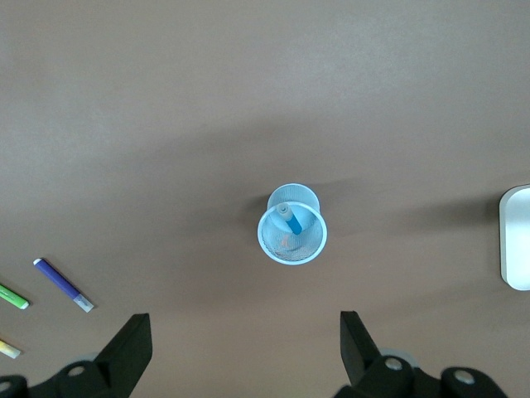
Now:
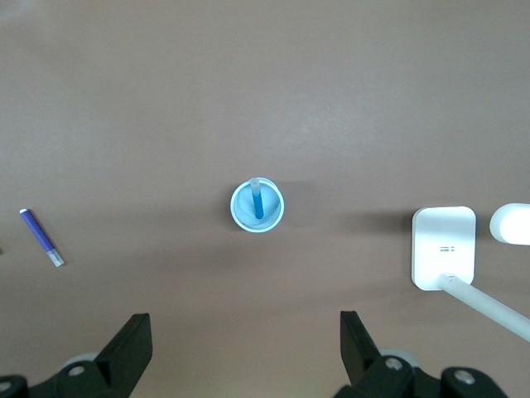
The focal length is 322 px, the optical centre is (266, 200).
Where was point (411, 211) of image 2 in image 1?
[498, 195]
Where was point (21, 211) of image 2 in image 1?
[35, 261]
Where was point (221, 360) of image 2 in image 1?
[280, 382]
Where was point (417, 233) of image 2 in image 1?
[508, 223]
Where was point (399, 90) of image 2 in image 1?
[470, 29]
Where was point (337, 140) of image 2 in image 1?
[385, 118]
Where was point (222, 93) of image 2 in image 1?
[222, 84]
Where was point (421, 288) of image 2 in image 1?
[514, 288]
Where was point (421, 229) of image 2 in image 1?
[512, 218]
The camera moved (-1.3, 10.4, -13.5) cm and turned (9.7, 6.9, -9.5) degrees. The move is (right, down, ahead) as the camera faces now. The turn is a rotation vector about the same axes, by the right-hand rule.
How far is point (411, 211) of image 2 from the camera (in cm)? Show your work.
Same point in image 1: (498, 195)
Lens distortion: small
Without the rotation = (498, 195) rotated by (-9.7, -6.9, 9.5) degrees = (441, 282)
Disparity in y = 282 - 211 = 71 px
Pixels from centre = 282 - 200 = 82 px
Depth = (focal length × move down - pixels from centre × move ahead) / disparity = (322 × 10.4 - 82 × (-13.5)) / 71 = (3348.8 - (-1107)) / 71 = 4455.8 / 71 = 62.8 cm
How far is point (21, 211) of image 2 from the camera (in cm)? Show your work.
Same point in image 1: (35, 261)
Lens distortion: small
Without the rotation = (35, 261) rotated by (-9.7, -6.9, 9.5) degrees = (-54, 280)
Disparity in x = -54 - 21 = -75 px
Pixels from centre = -54 - 266 = -320 px
Depth = (focal length × move right - pixels from centre × move ahead) / disparity = (322 × (-1.3) - (-320) × (-13.5)) / (-75) = (-418.6 - 4320) / (-75) = -4738.6 / (-75) = 63.2 cm
